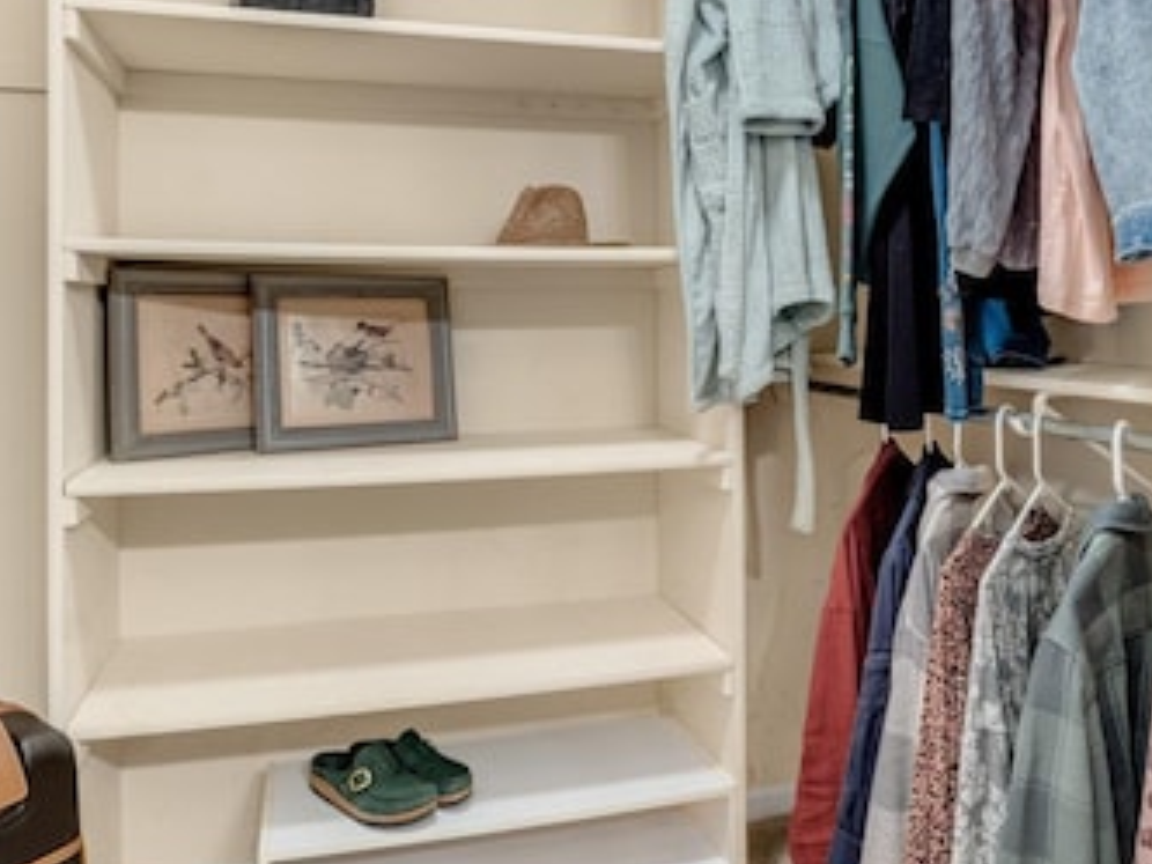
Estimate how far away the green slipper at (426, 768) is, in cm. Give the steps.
Edges: (403, 731), (466, 801)
Physical size across the view ≈ 16.3 cm
Size in pixels = √((466 - 403)² + (801 - 731)²) = 94 px
Focal length ≈ 950 px
Depth = focal length × physical size / size in pixels = 950 × 16.3 / 94 = 164.7 cm
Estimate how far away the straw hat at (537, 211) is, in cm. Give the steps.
Edges: (496, 235), (589, 235)
Physical size across the view ≈ 17.6 cm
Size in pixels = 589 - 496 = 93 px
Depth = focal length × physical size / size in pixels = 950 × 17.6 / 93 = 179.8 cm
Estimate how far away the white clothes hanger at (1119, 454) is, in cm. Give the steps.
Edges: (1119, 419), (1118, 500)
Physical size across the view ≈ 9.9 cm
Size in pixels = √((1119 - 1118)² + (500 - 419)²) = 81 px
Depth = focal length × physical size / size in pixels = 950 × 9.9 / 81 = 116.1 cm
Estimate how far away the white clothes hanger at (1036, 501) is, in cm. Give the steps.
Edges: (1036, 394), (1037, 537)
Physical size across the view ≈ 19.6 cm
Size in pixels = √((1037 - 1036)² + (537 - 394)²) = 143 px
Depth = focal length × physical size / size in pixels = 950 × 19.6 / 143 = 130.2 cm
